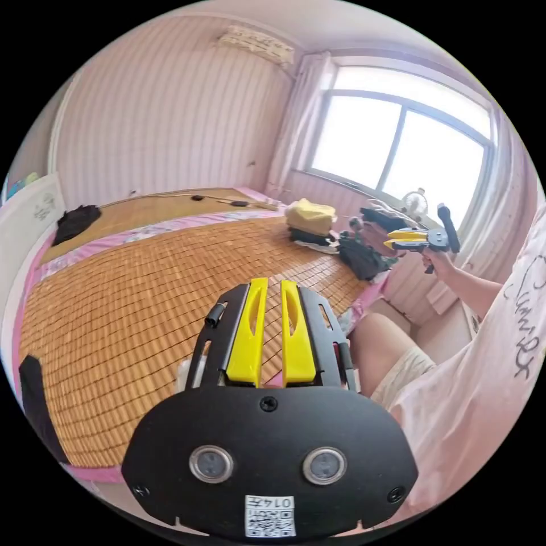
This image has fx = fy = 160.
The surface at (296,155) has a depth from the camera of 176 cm.
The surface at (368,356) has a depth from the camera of 38 cm.
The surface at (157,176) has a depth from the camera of 122 cm.
